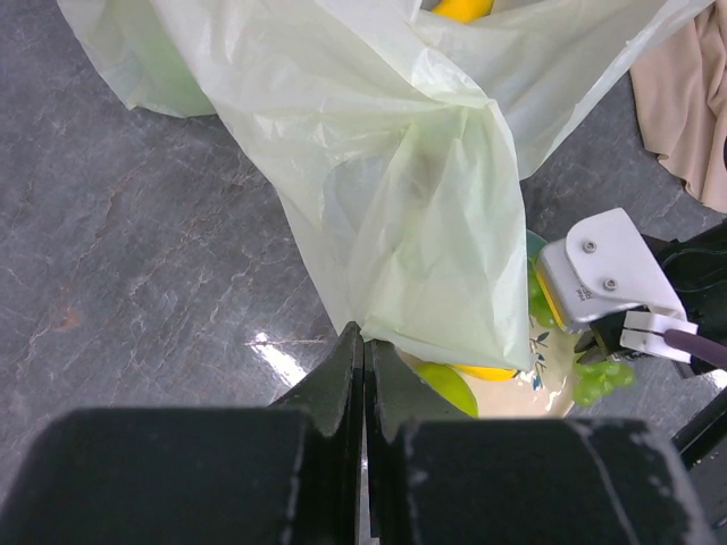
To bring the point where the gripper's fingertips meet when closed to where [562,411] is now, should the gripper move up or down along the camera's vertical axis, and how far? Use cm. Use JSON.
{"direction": "down", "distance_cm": 10.4}

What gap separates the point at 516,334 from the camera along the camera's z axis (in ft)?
0.373

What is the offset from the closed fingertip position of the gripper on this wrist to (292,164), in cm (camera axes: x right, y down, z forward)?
(-2.6, -5.7, 0.7)

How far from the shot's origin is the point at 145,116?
0.347m

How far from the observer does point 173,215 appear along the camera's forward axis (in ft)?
1.158

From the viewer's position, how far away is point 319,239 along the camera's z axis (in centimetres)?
16.5

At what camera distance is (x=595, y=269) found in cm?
19.5

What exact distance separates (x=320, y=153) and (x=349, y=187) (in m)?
0.015

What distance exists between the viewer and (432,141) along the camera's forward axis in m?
0.133

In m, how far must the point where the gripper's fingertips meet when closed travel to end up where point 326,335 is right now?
0.230

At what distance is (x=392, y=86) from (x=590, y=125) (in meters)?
0.334

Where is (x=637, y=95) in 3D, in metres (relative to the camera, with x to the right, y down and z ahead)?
(0.241, -0.161, 0.397)

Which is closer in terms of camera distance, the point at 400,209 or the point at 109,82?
the point at 400,209

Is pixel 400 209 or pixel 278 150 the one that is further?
pixel 278 150

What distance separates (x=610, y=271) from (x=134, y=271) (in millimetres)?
332

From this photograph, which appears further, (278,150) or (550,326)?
(550,326)

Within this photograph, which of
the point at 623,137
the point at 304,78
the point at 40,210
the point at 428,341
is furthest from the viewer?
the point at 623,137

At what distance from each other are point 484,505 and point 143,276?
0.374 metres

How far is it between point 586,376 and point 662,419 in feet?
0.445

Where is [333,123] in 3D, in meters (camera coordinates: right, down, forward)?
(-0.012, -0.049, 0.144)

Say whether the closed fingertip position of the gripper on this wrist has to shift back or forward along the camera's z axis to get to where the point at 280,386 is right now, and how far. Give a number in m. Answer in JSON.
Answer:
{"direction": "forward", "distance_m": 0.222}

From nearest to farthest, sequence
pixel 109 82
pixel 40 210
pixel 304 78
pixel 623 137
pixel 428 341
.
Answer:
pixel 428 341 < pixel 304 78 < pixel 109 82 < pixel 40 210 < pixel 623 137

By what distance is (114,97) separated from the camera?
34.3cm

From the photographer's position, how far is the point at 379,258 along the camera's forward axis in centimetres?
13.4

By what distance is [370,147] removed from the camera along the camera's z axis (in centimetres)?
14.4

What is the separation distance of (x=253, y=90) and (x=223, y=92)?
0.044ft

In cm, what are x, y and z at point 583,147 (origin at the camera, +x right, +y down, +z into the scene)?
(19.1, -11.4, 39.6)
